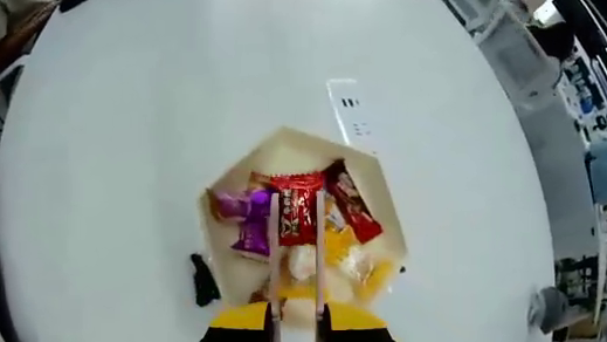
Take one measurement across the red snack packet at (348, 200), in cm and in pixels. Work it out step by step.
Actual span ≈ 9.2 cm
Edge pixels: (329, 166), (371, 238)
Span in the image = √((371 − 329)² + (238 − 166)²) = 83 px
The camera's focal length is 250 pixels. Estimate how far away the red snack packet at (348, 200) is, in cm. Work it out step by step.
Depth = focal length × actual span ÷ span in the image = 250 × 9.2 ÷ 83 = 27.7 cm
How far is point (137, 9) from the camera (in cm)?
28.8
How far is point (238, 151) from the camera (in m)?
0.266
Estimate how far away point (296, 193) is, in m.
0.128
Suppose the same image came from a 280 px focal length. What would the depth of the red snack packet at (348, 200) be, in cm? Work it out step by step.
Depth = focal length × actual span ÷ span in the image = 280 × 9.2 ÷ 83 = 31.0 cm
